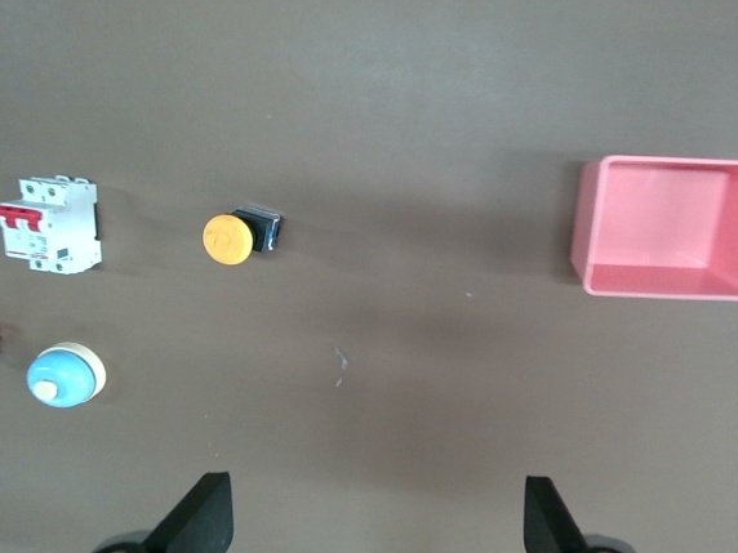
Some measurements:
Measured across, the yellow button comes to 3.8cm.
Given the yellow button and the pink-red box, the farther one from the lens is the pink-red box.
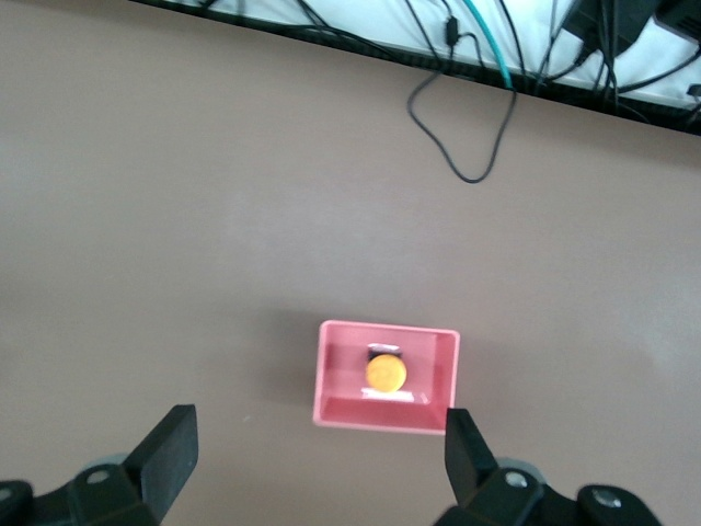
Given the pink-red box and the yellow button, the farther one from the lens is the pink-red box.
